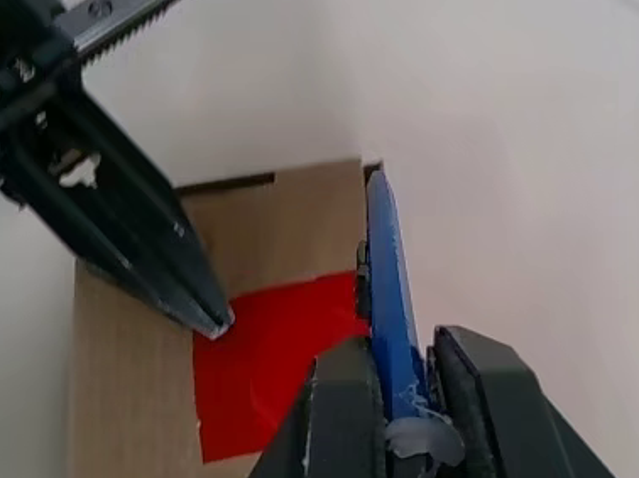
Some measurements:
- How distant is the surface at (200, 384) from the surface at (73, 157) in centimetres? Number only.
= 7.0
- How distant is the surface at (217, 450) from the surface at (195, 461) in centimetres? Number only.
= 0.6
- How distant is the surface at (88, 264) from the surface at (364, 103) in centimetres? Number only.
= 15.3
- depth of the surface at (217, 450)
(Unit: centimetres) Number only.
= 16.9
